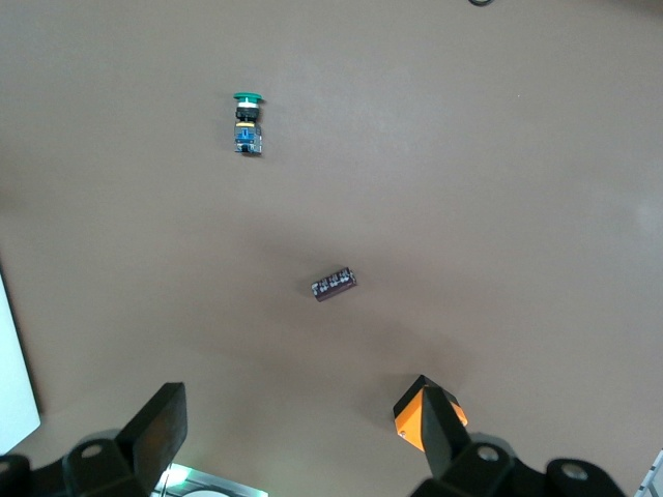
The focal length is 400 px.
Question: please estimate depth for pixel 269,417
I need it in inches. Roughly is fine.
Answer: Measured from the camera, pixel 269,417 is 26 in away.

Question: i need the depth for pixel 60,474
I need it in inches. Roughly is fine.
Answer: The z-distance from the camera to pixel 60,474 is 4 in.

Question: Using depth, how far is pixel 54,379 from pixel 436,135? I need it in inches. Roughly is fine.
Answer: The actual distance between pixel 54,379 and pixel 436,135 is close to 28 in.

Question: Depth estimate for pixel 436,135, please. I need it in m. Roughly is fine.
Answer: Pixel 436,135 lies at roughly 0.56 m from the camera.

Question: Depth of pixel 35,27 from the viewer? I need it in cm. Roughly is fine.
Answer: Pixel 35,27 is at a depth of 55 cm.

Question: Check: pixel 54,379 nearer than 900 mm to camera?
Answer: yes

